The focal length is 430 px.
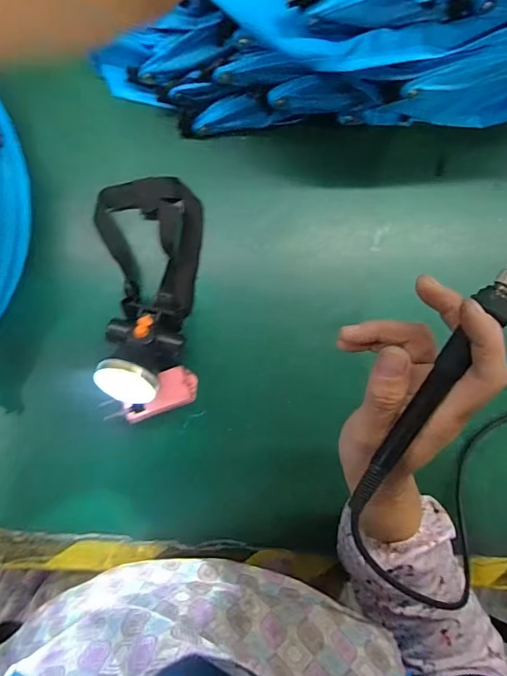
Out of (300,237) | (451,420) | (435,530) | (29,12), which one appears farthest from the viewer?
(300,237)

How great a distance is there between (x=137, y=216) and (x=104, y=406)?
19.8cm

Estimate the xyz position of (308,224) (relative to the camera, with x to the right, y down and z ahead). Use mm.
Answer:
(59, -121, 465)

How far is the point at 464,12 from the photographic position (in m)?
0.348

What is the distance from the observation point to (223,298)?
0.448 metres

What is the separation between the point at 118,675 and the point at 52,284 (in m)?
0.349

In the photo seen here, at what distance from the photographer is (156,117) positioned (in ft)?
1.589

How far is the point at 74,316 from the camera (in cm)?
44.0

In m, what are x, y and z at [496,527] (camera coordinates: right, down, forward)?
(0.229, 0.178, 0.410)

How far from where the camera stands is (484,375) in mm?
233

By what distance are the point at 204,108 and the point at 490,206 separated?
0.317 meters

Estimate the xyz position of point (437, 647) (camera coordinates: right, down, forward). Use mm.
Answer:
(137, 230, 323)

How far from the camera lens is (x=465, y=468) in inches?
16.28

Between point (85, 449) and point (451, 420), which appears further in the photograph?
point (85, 449)

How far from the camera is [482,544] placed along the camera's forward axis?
407 millimetres

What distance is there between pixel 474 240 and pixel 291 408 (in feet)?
0.846

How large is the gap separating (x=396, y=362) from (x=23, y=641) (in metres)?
0.361

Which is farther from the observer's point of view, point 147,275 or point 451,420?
point 147,275

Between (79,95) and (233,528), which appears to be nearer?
(233,528)

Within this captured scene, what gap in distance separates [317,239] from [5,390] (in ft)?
1.152

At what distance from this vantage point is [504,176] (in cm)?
46.7

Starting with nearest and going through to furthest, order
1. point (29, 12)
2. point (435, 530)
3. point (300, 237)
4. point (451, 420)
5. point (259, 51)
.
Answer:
point (29, 12) < point (451, 420) < point (435, 530) < point (259, 51) < point (300, 237)

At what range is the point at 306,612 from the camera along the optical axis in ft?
0.938
